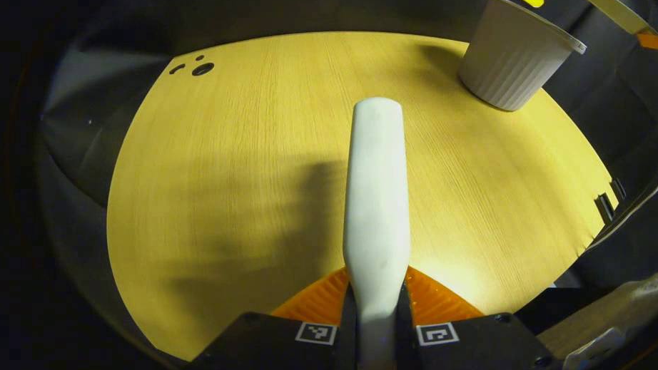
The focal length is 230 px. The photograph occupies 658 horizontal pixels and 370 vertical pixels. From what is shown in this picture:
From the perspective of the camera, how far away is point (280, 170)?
0.725ft

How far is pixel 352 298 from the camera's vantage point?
0.10 metres

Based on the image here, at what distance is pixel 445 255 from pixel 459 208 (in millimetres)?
57

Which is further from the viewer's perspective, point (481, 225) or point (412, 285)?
point (481, 225)

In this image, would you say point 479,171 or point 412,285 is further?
point 479,171

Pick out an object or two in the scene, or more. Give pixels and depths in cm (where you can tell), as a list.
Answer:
- wooden desktop [239, 153]: 23.0 cm
- pale strip [617, 11]
- white ribbed garbage bin [513, 57]
- white small broom [377, 189]: 10.6 cm

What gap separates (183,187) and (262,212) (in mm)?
102

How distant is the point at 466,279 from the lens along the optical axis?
16.7 centimetres

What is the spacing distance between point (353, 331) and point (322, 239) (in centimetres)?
11.6

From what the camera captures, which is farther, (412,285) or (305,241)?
(305,241)

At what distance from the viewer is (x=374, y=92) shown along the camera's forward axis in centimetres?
27.3

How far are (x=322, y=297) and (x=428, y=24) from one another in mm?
553

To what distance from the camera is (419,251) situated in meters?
0.18

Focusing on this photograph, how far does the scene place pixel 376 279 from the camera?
0.304 ft

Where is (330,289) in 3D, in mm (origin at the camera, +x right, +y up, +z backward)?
(-2, -64, -111)

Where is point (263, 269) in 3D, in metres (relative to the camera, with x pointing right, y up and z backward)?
(-0.058, -0.082, -0.177)

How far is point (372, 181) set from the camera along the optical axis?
108 millimetres

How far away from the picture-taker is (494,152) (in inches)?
9.11
